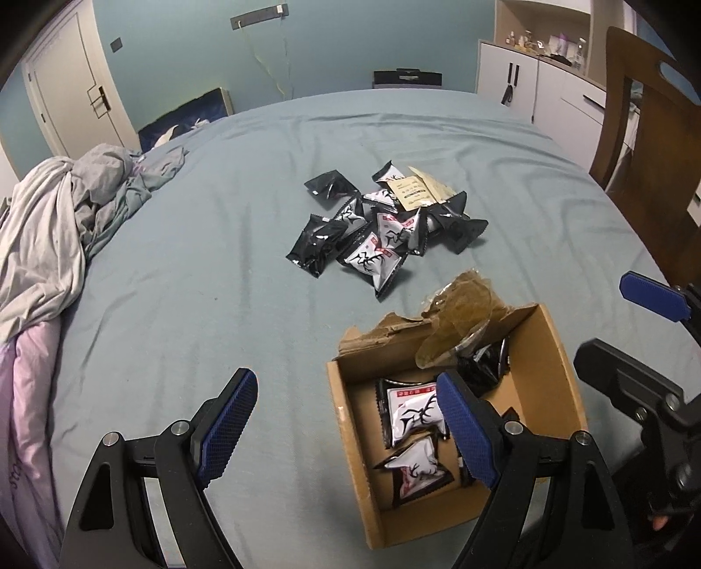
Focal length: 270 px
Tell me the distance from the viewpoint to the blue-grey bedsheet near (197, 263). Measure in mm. It's about 327 millimetres away.
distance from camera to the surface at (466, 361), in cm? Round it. 20 centimetres, roughly.
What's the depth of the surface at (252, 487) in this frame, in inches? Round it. 7 inches from the camera.
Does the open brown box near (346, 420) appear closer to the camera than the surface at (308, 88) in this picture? Yes
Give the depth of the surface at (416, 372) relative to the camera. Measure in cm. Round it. About 23 centimetres from the camera.
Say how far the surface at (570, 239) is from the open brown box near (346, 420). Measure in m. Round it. Estimated: 0.41 metres.
